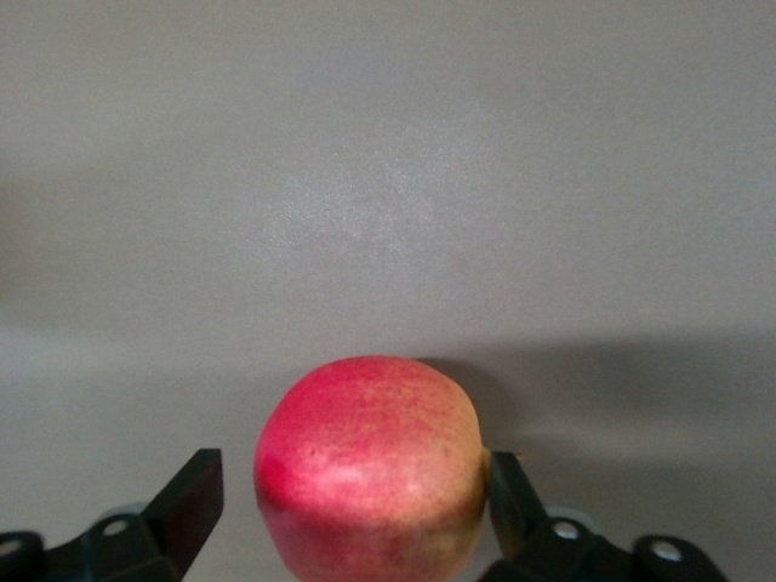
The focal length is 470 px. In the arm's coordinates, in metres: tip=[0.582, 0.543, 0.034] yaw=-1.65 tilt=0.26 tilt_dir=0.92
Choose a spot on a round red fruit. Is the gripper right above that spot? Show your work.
Round red fruit: at (370, 466)
Where the gripper would land: (360, 463)
Error right in the picture ≈ 0.013 m
Error up in the picture ≈ 0.011 m
Picture right, in the arm's axes = (cos(yaw), sin(yaw)) = (cos(-1.65), sin(-1.65)) = (-0.079, -0.997)
Picture up, in the arm's axes = (-sin(yaw), cos(yaw)) = (0.997, -0.079)
Move = error right × picture right + error up × picture up = 0.013 × (-0.079, -0.997) + 0.011 × (0.997, -0.079) = (0.010, -0.014) m
Target = tip + move = (0.582, 0.543) + (0.010, -0.014) = (0.592, 0.529) m
Distance to move = √(0.010² + (-0.014)²) = 0.017 m
Lined up (within 0.02 m)? 0.017 < 0.02, so yes
